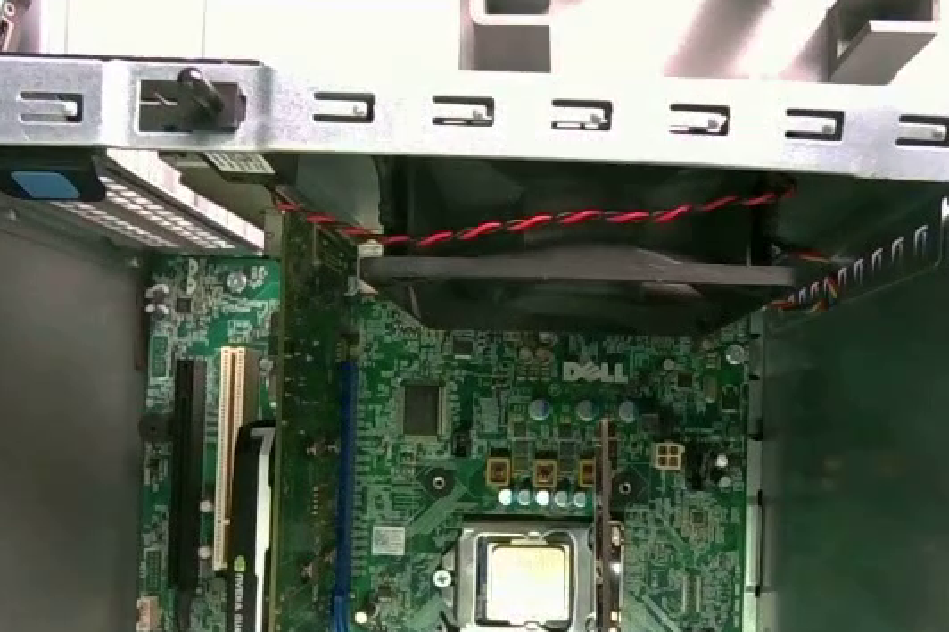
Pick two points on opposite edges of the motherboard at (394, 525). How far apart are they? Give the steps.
Physical size ≈ 24.4 cm
Edges: (142, 515), (745, 541)
Size in the image = √((745 - 142)² + (541 - 515)²) = 604 px
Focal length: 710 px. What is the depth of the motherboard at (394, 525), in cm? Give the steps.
Distance from the camera = focal length × physical size / size in the image = 710 × 24.4 / 604 = 28.7 cm
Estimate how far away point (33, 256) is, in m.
0.227
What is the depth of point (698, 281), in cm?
14.5
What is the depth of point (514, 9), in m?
0.282
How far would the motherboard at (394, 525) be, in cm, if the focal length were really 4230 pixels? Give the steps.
Distance from the camera = focal length × physical size / size in the image = 4230 × 24.4 / 604 = 170.9 cm
